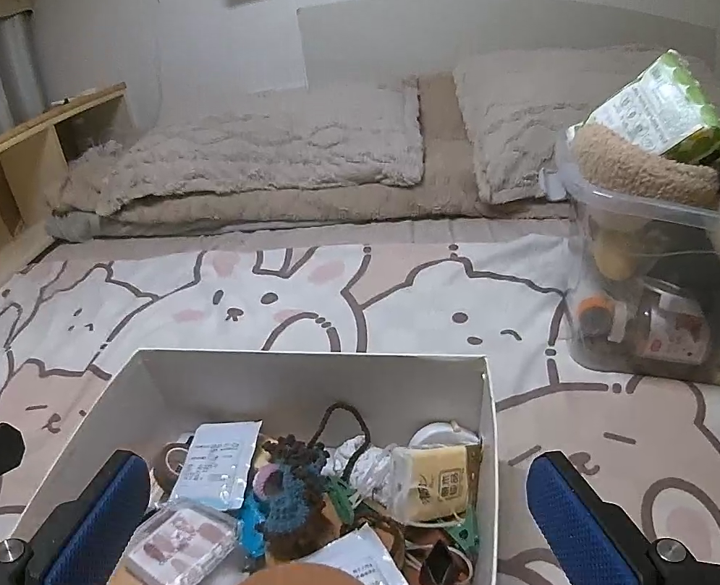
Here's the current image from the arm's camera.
Camera-to-spot at (255, 385) range? Roughly is fine.
~37 cm
Work out how far the spot at (259, 246) is from the spot at (255, 502). Roughly is fine.
~50 cm
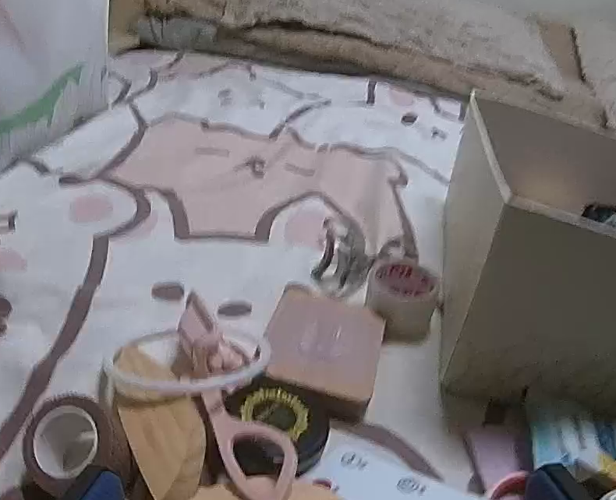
Camera-to-spot at (608, 180) range? Roughly is fine.
~40 cm
Work out how far the spot at (339, 189) is from the spot at (160, 453). Roughly is fine.
~33 cm
